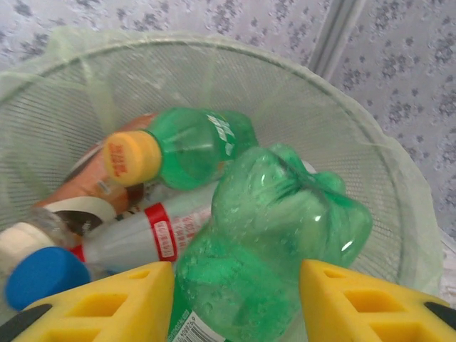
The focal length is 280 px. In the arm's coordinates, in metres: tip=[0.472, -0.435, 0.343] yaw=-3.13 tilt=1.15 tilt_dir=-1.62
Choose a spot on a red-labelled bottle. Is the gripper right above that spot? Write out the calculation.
Red-labelled bottle: at (142, 239)
Spot straight below the gripper: (228, 294)
Gap right in the image ≈ -0.053 m
Gap up in the image ≈ 0.057 m
Image right, in the arm's axes = (cos(yaw), sin(yaw)) = (cos(-3.13), sin(-3.13)) = (-1.000, -0.012)
Image up, in the arm's axes = (-sin(yaw), cos(yaw)) = (0.012, -1.000)
Move = gap right × image right + gap up × image up = -0.053 × (-1.000, -0.012) + 0.057 × (0.012, -1.000) = (0.054, -0.056) m
Target = tip + move = (0.472, -0.435) + (0.054, -0.056) = (0.526, -0.491) m
Distance to move = √(0.054² + (-0.056)²) = 0.078 m
Lined up (within 0.02 m)? 0.078 ≥ 0.02, so no
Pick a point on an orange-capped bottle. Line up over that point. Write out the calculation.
Orange-capped bottle: at (188, 146)
Spot straight below the gripper: (228, 294)
Gap right in the image ≈ -0.025 m
Gap up in the image ≈ 0.098 m
Image right, in the arm's axes = (cos(yaw), sin(yaw)) = (cos(-3.13), sin(-3.13)) = (-1.000, -0.012)
Image up, in the arm's axes = (-sin(yaw), cos(yaw)) = (0.012, -1.000)
Move = gap right × image right + gap up × image up = -0.025 × (-1.000, -0.012) + 0.098 × (0.012, -1.000) = (0.026, -0.098) m
Target = tip + move = (0.472, -0.435) + (0.026, -0.098) = (0.498, -0.533) m
Distance to move = √(0.026² + (-0.098)²) = 0.101 m
Lined up before moving (within 0.02 m)? 0.101 ≥ 0.02, so no
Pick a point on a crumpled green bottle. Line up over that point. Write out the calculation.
Crumpled green bottle: at (285, 221)
Spot straight below the gripper: (228, 294)
Gap right in the image ≈ 0.018 m
Gap up in the image ≈ 0.020 m
Image right, in the arm's axes = (cos(yaw), sin(yaw)) = (cos(-3.13), sin(-3.13)) = (-1.000, -0.012)
Image up, in the arm's axes = (-sin(yaw), cos(yaw)) = (0.012, -1.000)
Move = gap right × image right + gap up × image up = 0.018 × (-1.000, -0.012) + 0.020 × (0.012, -1.000) = (-0.018, -0.020) m
Target = tip + move = (0.472, -0.435) + (-0.018, -0.020) = (0.454, -0.455) m
Distance to move = √((-0.018)² + (-0.020)²) = 0.027 m
Lined up before moving (within 0.02 m)? 0.027 ≥ 0.02, so no
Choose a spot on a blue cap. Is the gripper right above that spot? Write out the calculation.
Blue cap: at (43, 274)
Spot straight below the gripper: (228, 294)
Gap right in the image ≈ -0.080 m
Gap up in the image ≈ 0.011 m
Image right, in the arm's axes = (cos(yaw), sin(yaw)) = (cos(-3.13), sin(-3.13)) = (-1.000, -0.012)
Image up, in the arm's axes = (-sin(yaw), cos(yaw)) = (0.012, -1.000)
Move = gap right × image right + gap up × image up = -0.080 × (-1.000, -0.012) + 0.011 × (0.012, -1.000) = (0.080, -0.010) m
Target = tip + move = (0.472, -0.435) + (0.080, -0.010) = (0.552, -0.445) m
Distance to move = √(0.080² + (-0.010)²) = 0.081 m
Lined up (within 0.02 m)? 0.081 ≥ 0.02, so no
